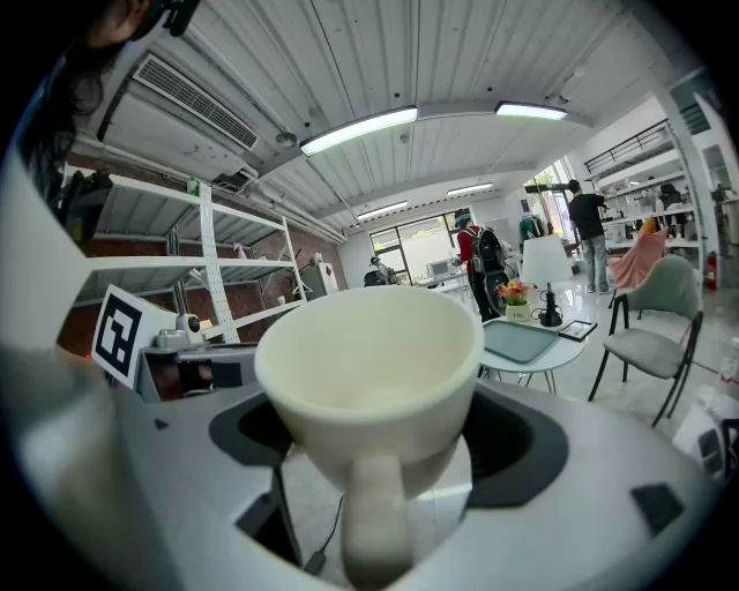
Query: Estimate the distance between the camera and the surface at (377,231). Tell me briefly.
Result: Roughly 4.96 m.
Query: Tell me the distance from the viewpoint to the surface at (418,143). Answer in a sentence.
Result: It's about 2.16 m away.
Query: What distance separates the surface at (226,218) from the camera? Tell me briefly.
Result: Maybe 1.14 m.
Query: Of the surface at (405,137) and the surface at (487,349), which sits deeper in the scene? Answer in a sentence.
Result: The surface at (405,137) is the farther one.
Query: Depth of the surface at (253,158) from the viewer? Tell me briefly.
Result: Approximately 1.60 m.
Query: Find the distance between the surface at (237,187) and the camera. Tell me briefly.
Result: About 1.55 m.
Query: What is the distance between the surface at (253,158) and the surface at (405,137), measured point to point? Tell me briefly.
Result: Looks like 2.07 m.
